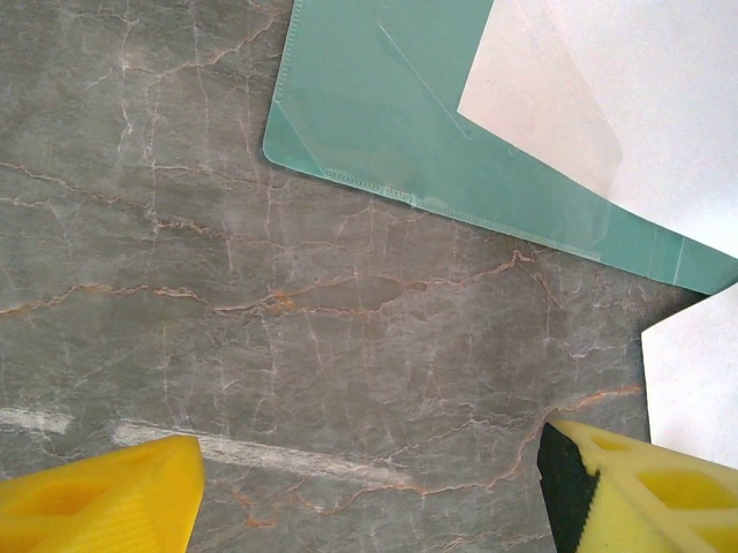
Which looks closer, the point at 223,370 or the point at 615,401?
the point at 223,370

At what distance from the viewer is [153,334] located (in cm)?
17.8

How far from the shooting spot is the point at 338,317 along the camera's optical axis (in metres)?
0.204

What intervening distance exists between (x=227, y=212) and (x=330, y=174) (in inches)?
1.74

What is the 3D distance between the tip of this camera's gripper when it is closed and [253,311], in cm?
11.0

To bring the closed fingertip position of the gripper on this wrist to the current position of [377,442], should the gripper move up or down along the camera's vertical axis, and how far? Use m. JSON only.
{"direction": "down", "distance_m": 0.046}

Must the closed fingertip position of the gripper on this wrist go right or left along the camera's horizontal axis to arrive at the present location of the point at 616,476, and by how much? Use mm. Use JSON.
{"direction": "right", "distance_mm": 37}

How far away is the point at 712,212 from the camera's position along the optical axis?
283mm

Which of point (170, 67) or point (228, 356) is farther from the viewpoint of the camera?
point (228, 356)

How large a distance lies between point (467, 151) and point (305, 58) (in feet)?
0.278

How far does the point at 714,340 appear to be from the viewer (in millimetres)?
298

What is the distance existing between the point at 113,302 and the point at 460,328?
15.6 centimetres

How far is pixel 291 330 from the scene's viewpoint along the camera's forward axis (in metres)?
0.197

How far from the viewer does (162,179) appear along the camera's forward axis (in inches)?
6.73

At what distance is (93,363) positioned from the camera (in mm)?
171

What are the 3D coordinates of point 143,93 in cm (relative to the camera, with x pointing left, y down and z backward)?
(8.1, -6.7, -16.5)

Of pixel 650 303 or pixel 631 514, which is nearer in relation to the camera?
pixel 631 514

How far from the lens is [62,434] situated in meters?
0.170

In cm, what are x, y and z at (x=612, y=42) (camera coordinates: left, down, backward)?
(-13.2, -12.5, -23.8)

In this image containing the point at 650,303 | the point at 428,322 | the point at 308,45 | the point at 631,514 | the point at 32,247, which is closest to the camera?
the point at 631,514

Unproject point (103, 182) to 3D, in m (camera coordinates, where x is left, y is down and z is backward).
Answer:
(0.095, -0.035, -0.164)

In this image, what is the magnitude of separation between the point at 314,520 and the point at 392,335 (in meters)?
0.095

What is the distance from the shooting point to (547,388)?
25.5 centimetres

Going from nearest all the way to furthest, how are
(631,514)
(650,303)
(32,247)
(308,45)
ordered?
1. (631,514)
2. (32,247)
3. (308,45)
4. (650,303)

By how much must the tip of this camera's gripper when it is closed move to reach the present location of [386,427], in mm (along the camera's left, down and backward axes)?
(-10, 39, -127)

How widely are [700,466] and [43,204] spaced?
196 millimetres

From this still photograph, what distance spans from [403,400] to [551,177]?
137mm
